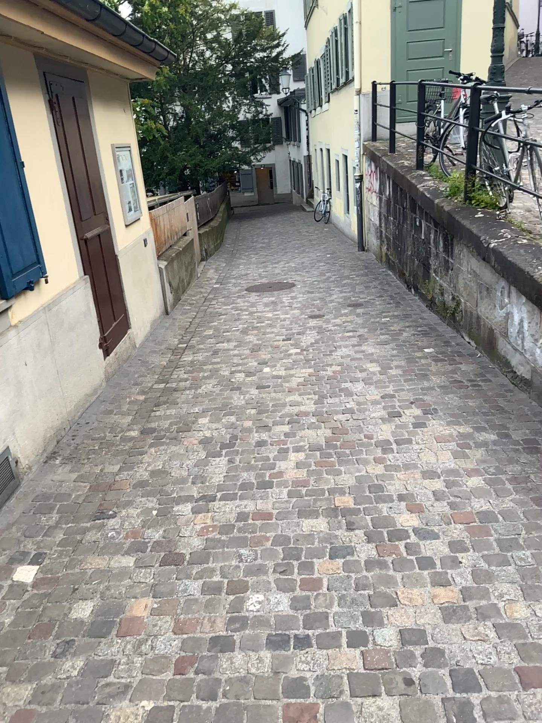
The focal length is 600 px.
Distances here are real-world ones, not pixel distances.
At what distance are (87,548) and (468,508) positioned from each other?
5.58 ft

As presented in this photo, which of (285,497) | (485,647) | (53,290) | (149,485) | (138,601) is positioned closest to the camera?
(485,647)

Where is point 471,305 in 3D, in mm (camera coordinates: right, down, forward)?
(1557, -375, 4648)

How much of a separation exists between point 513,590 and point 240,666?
39.7 inches

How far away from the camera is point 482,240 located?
172 inches

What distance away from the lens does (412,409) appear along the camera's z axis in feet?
12.5

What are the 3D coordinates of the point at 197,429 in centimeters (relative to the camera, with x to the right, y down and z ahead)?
(-46, 48, 384)

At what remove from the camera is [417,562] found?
237cm

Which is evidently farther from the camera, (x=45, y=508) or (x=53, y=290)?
(x=53, y=290)

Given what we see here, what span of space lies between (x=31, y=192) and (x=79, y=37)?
4.19ft

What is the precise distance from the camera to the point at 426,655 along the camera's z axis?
1.91 metres

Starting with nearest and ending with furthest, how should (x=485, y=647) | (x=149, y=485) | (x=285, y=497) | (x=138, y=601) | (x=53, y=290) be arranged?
(x=485, y=647) → (x=138, y=601) → (x=285, y=497) → (x=149, y=485) → (x=53, y=290)

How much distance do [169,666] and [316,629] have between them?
0.50 metres

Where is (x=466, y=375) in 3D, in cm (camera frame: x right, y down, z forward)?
(139, 16, 428)

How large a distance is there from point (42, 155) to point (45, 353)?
1.34 metres

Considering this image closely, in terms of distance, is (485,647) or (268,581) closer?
(485,647)

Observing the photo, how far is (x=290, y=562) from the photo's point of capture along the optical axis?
2436 mm

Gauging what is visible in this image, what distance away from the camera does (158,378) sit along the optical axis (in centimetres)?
491

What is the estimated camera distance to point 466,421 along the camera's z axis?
359 centimetres

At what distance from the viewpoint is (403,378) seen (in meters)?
4.34

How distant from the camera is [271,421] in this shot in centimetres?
386

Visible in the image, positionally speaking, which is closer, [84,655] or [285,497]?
[84,655]

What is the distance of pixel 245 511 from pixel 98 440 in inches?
53.7
